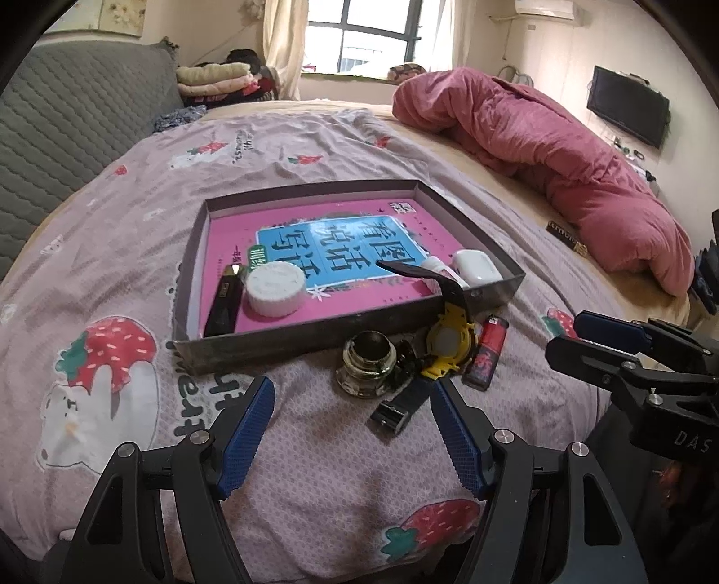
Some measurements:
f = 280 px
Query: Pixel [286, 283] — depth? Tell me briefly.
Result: Relative to the camera, pixel [286, 283] sits at a depth of 21.6cm.
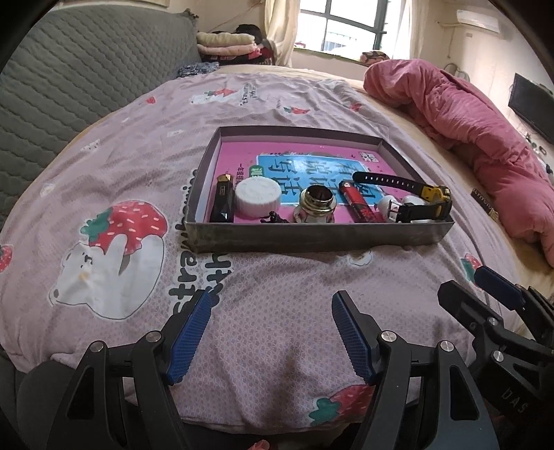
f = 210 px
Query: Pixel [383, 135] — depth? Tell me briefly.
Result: Relative to the camera, pixel [383, 135] sits at a depth of 46.2cm.
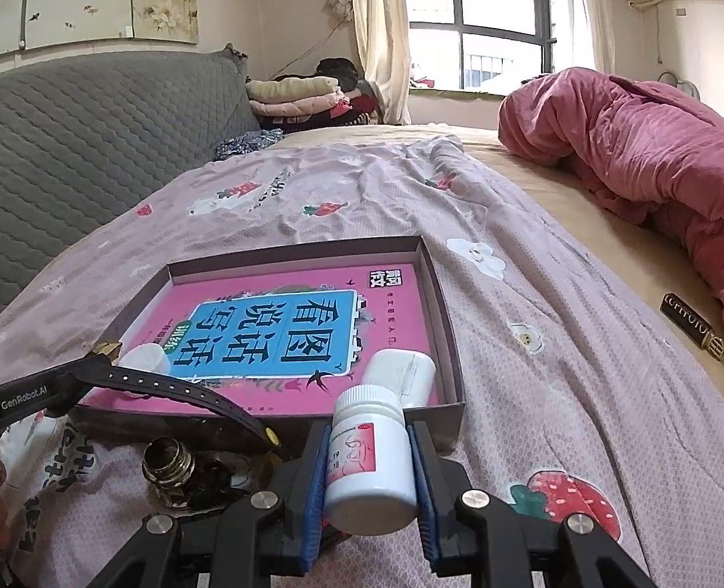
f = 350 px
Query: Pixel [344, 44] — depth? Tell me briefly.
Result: Relative to the camera, pixel [344, 44] sits at a depth of 230.5cm.
